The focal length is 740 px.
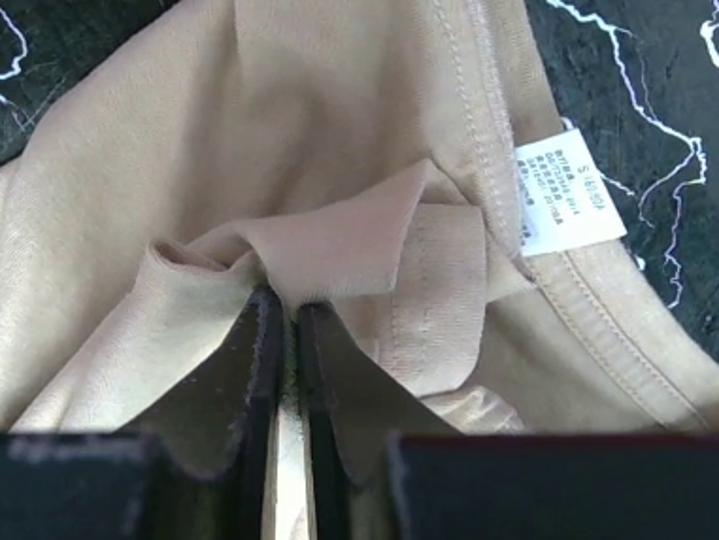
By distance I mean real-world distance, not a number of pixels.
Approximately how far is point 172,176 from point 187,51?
31 mm

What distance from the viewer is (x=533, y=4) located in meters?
0.177

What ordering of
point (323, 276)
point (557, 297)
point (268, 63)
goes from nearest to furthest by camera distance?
point (323, 276), point (268, 63), point (557, 297)

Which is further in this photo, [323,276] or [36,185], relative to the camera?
[36,185]

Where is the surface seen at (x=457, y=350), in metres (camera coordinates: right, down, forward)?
(0.020, 0.017, 0.160)

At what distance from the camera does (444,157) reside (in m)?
0.161

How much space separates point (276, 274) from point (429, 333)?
37mm

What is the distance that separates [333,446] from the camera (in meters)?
0.075

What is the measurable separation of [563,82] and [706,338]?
0.089 m

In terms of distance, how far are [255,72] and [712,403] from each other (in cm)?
15.3

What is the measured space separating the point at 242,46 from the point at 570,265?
97 mm

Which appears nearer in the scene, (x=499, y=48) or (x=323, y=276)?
(x=323, y=276)

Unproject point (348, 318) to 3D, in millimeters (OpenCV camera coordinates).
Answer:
(-2, 9, 145)

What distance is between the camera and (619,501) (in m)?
0.034

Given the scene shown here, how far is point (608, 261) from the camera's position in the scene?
0.629 feet

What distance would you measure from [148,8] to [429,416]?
132mm

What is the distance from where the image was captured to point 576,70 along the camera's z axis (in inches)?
7.27

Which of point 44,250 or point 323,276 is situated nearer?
point 323,276

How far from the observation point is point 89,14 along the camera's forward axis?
17.4 cm

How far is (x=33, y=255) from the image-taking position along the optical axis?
0.599 ft

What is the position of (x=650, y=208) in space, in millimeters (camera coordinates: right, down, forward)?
(77, -17, 202)

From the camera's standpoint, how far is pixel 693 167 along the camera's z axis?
0.197m

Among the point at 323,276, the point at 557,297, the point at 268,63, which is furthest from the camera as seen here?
the point at 557,297
